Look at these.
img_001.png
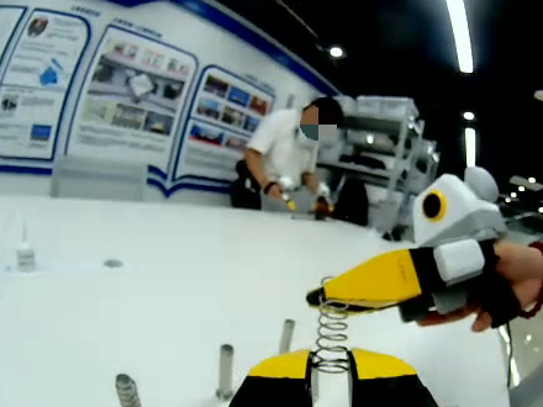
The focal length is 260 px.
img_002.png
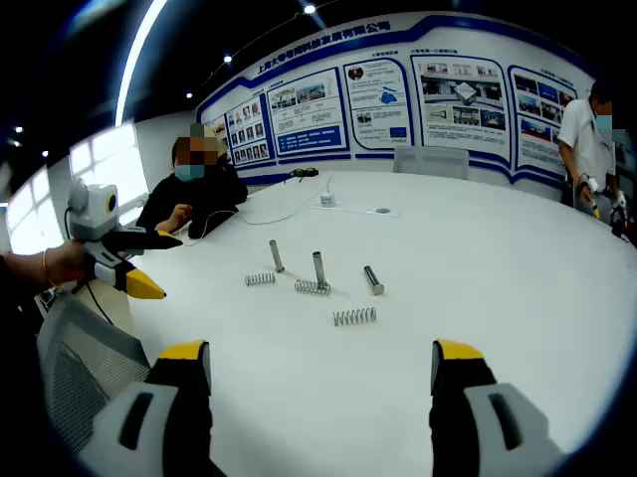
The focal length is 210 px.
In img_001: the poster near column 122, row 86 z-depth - 1.69 m
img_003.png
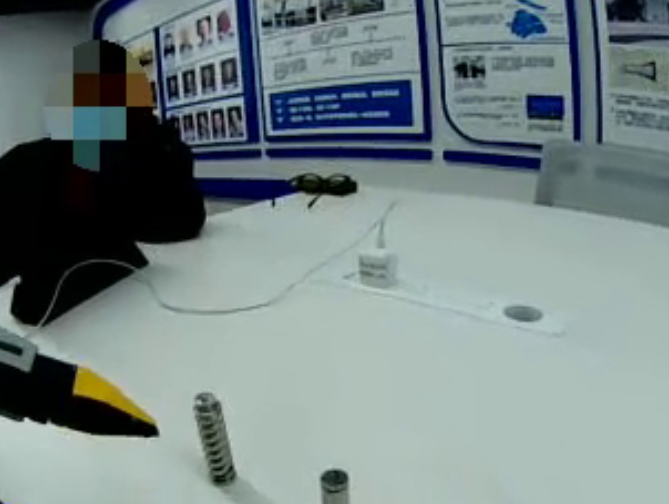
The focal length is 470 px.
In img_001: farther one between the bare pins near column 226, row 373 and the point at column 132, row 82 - The point at column 132, row 82
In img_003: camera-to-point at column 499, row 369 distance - 0.35 m
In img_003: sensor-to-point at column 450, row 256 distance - 0.63 m
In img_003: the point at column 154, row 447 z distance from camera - 0.27 m
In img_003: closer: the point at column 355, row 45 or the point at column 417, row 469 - The point at column 417, row 469
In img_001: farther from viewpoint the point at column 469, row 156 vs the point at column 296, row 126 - The point at column 469, row 156
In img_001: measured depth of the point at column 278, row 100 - 2.91 m
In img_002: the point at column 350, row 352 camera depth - 0.20 m
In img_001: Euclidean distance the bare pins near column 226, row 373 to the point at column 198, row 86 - 2.42 m
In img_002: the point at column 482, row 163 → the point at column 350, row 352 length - 2.21 m
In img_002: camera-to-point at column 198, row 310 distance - 0.28 m
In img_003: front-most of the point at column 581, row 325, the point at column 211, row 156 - The point at column 581, row 325
